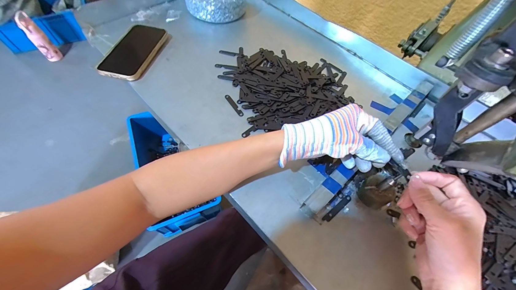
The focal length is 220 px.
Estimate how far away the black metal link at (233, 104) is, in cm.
36.4
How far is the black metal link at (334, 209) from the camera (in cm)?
28.8
